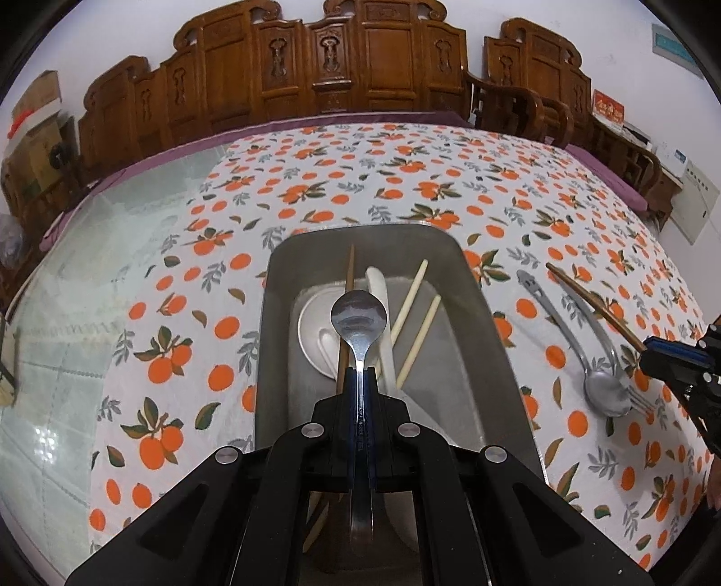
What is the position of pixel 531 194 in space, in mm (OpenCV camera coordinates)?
(252, -165, 328)

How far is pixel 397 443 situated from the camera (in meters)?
0.077

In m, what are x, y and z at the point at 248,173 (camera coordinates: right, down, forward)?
(-0.173, -0.206, 0.369)

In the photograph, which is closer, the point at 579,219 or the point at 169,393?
the point at 169,393

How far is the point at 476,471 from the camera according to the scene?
65 millimetres

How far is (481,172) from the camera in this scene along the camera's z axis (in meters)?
0.361

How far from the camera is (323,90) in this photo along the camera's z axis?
2.927 feet

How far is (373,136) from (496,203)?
277mm

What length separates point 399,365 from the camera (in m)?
0.176

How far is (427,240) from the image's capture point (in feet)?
0.616

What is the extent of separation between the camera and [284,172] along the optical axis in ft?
1.175

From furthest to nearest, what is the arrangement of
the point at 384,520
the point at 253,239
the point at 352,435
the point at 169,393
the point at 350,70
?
the point at 350,70 > the point at 253,239 > the point at 169,393 > the point at 384,520 > the point at 352,435

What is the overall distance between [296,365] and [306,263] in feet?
0.232

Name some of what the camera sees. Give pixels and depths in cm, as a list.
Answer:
- steel spoon (359, 316): 15.2 cm
- brown chopstick (349, 275): 19.5 cm
- metal tray (491, 361): 13.9 cm
- orange-print cloth (361, 180): 33.0 cm
- white spoon (378, 284): 18.2 cm

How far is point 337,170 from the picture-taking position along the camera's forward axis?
353 mm

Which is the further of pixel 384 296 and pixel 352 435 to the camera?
pixel 384 296

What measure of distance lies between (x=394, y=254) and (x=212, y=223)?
0.230 meters

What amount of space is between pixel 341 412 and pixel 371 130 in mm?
544
